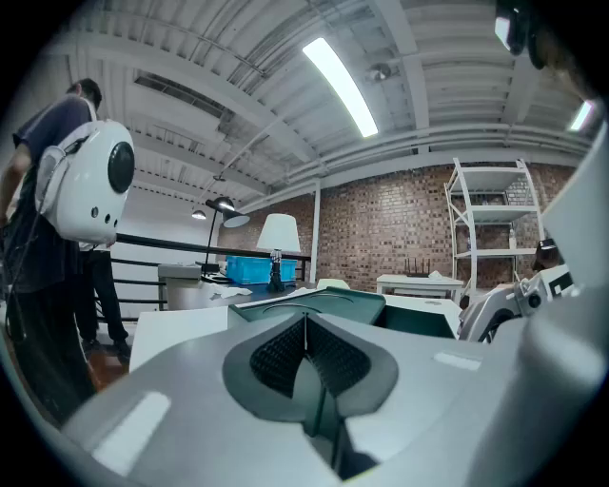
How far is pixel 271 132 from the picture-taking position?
1722mm

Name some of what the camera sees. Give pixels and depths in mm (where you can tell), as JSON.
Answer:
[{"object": "person", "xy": [38, 238]}, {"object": "lid", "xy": [319, 306]}, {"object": "open tray", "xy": [420, 322], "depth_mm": 196}]

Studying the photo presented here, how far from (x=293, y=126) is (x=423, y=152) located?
208.7 cm

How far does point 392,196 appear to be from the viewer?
1.93 metres

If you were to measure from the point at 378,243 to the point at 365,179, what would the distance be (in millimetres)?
1127

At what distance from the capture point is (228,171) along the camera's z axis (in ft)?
9.45

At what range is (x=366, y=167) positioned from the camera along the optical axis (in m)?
2.24

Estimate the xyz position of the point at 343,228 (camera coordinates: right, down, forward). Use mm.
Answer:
(628, -237, 2348)

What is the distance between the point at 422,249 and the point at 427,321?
76.55 inches

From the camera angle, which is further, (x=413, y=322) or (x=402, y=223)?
(x=402, y=223)

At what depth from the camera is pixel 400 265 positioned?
174.4 cm

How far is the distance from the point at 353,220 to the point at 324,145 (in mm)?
1423

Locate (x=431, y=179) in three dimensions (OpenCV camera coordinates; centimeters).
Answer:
(183.4, -92.8, 159.0)

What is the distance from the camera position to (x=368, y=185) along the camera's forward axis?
7.163ft

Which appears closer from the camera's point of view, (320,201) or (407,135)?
(407,135)

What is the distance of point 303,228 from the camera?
9.499 feet

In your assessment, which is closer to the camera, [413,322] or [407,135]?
[413,322]

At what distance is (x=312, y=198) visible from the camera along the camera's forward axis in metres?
2.89
